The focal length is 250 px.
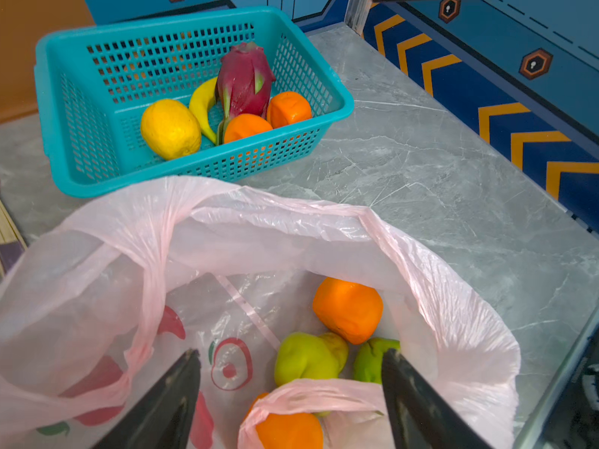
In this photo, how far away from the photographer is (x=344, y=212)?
188 millimetres

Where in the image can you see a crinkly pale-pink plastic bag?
(291, 232)

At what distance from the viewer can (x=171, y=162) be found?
257 mm

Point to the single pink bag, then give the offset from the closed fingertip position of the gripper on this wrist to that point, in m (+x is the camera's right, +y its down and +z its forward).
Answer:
(446, 303), offset (0.109, 0.003, 0.089)

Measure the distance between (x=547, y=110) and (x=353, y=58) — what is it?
38.9 cm

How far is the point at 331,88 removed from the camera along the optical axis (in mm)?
359

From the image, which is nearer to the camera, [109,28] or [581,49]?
[109,28]

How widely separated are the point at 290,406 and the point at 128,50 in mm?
475

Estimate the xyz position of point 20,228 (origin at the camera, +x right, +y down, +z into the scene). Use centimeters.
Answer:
(-35.4, 0.4, 30.7)

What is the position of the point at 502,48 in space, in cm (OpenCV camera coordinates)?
(38.9, -31.7, 48.9)

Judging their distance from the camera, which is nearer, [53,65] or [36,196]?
[53,65]

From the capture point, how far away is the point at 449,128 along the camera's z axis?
0.516 metres

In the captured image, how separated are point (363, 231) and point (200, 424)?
22.7cm

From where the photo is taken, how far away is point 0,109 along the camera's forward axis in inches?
14.93

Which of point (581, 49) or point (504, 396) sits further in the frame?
point (581, 49)

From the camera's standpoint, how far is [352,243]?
222mm

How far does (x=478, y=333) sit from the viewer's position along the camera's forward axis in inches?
7.31

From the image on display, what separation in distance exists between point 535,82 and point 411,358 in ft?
1.783

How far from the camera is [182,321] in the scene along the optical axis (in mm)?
290
